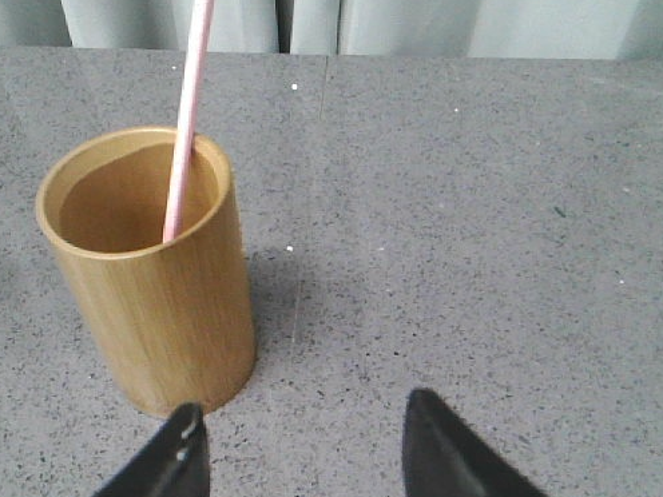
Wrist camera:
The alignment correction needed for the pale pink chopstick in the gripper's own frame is 0.054 m to the left and 0.029 m up.
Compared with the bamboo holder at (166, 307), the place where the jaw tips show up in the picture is lower.
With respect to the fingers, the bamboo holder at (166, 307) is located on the left.
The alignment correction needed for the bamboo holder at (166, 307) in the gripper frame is 0.059 m to the left and 0.039 m down.
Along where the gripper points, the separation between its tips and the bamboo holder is 0.148 m.
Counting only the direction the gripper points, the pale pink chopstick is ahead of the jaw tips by 0.195 m.
